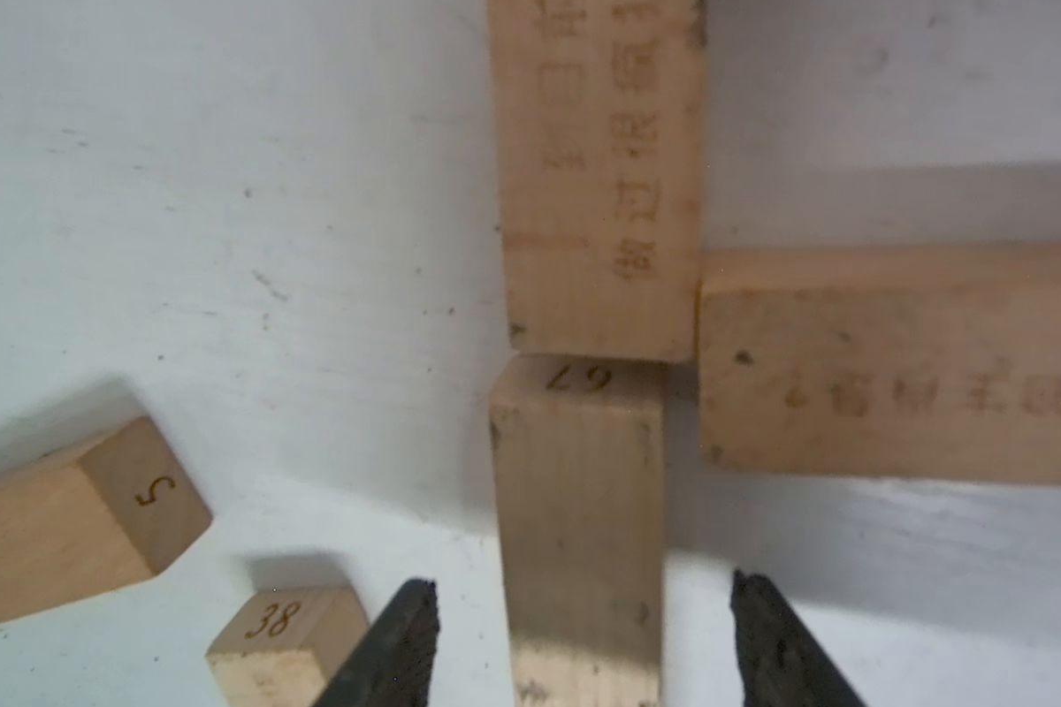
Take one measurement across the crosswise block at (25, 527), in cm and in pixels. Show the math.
Real size ≈ 2.6 cm
Opposite edges: (4, 474), (56, 605)
Size in pixels = √((56 − 4)² + (605 − 474)²) = 141 px
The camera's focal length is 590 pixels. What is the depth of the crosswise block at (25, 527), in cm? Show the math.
Depth = focal length × real size ÷ size in pixels = 590 × 2.6 ÷ 141 = 10.9 cm
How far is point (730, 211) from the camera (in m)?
0.082
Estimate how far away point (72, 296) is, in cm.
10.7
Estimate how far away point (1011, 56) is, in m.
0.070
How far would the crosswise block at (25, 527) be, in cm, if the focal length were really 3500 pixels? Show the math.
Depth = focal length × real size ÷ size in pixels = 3500 × 2.6 ÷ 141 = 64.5 cm
